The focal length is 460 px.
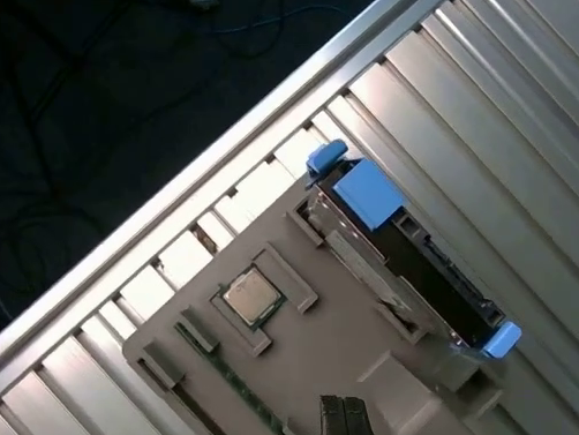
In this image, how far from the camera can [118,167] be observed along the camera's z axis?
119.4cm

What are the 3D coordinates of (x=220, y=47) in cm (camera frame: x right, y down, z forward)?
(-17.8, -44.2, 122.2)

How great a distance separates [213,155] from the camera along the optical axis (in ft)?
1.18

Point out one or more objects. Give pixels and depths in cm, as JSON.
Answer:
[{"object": "square chip", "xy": [252, 298], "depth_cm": 33.3}, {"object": "ribbed metal desk", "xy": [544, 97], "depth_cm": 36.1}, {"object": "holder", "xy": [324, 339], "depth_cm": 33.8}, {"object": "memory stick", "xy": [220, 368], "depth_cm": 32.0}, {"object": "disk", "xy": [428, 271], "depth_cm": 19.6}]

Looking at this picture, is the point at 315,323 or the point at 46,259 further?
the point at 46,259

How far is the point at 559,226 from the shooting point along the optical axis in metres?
0.35

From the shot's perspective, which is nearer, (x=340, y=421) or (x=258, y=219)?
(x=340, y=421)

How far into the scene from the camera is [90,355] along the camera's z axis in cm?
34.9

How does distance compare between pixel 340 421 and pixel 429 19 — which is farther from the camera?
pixel 429 19

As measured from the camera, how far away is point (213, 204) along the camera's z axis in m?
0.36

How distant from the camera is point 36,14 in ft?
3.98

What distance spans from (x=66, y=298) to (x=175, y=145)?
88.9cm

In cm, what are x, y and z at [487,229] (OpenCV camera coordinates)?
(15.6, 0.9, 35.2)

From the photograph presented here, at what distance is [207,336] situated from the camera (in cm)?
32.5

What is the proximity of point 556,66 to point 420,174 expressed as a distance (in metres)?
0.14

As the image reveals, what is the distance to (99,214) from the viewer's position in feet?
3.90

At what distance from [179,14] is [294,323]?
3.653 feet

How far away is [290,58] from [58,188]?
2.252ft
